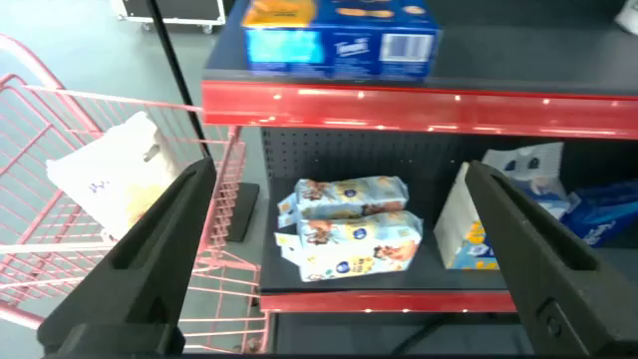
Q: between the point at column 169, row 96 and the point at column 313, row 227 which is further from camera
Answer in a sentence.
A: My answer is the point at column 169, row 96.
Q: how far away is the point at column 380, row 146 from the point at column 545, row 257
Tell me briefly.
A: Around 65.4 cm, point to point.
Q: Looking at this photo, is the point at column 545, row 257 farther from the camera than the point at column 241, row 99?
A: No
